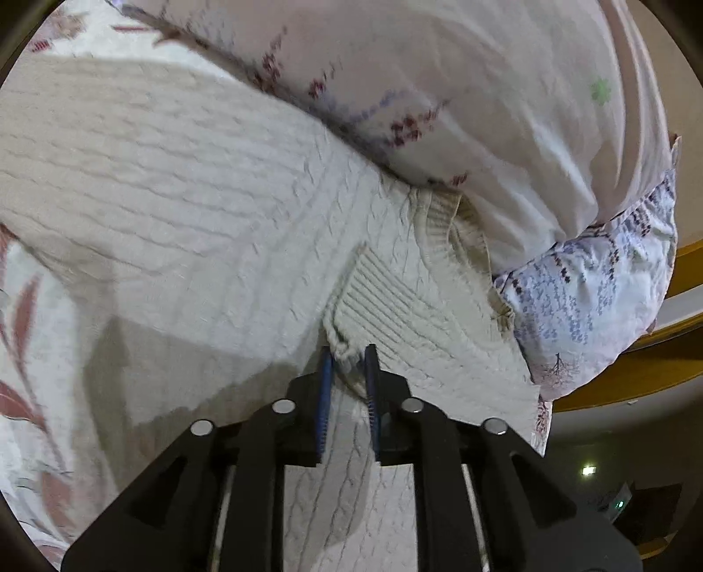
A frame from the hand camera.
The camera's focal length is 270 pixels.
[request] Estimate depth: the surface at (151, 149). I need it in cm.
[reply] 9.4 centimetres
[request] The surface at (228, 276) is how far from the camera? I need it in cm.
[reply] 10.9 centimetres
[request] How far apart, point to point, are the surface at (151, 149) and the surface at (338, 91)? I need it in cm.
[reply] 11.6 centimetres
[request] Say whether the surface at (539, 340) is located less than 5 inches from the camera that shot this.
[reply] nope
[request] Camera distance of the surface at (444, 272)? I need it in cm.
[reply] 22.5 centimetres
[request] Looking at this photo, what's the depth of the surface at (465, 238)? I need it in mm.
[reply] 224 millimetres
